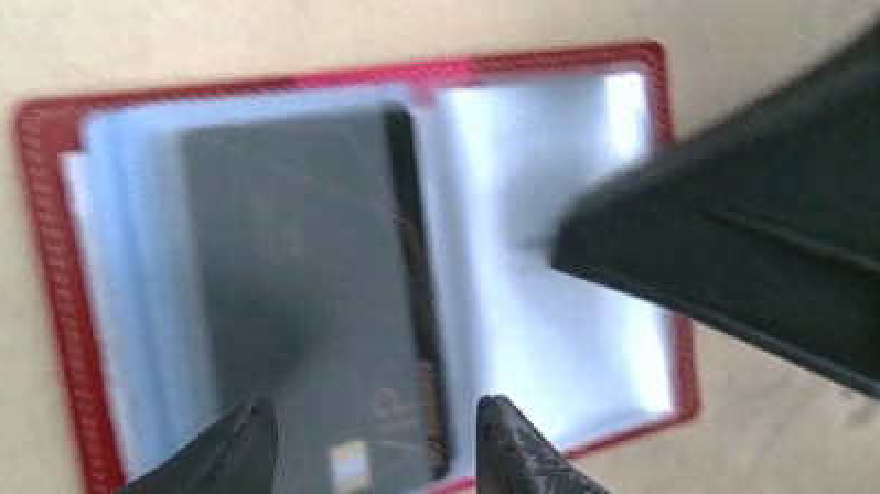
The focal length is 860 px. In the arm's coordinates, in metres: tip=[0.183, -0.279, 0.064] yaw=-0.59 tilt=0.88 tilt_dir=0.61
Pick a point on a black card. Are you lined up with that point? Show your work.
Black card: pixel (305, 203)
Going straight down, the gripper lands at: (309, 385)
Gap right in the image: about -0.001 m
Gap up in the image: about 0.038 m
Image right, in the arm's axes = (cos(yaw), sin(yaw)) = (cos(-0.59), sin(-0.59)) = (0.831, -0.556)
Image up, in the arm's axes = (-sin(yaw), cos(yaw)) = (0.556, 0.831)
Move = gap right * image right + gap up * image up = -0.001 * (0.831, -0.556) + 0.038 * (0.556, 0.831) = (0.020, 0.032) m
Goal = tip + move = (0.183, -0.279) + (0.020, 0.032) = (0.203, -0.247) m
Distance to move = sqrt(0.020^2 + 0.032^2) = 0.038 m
Lined up (within 0.02 m)? 0.038 >= 0.02, so no
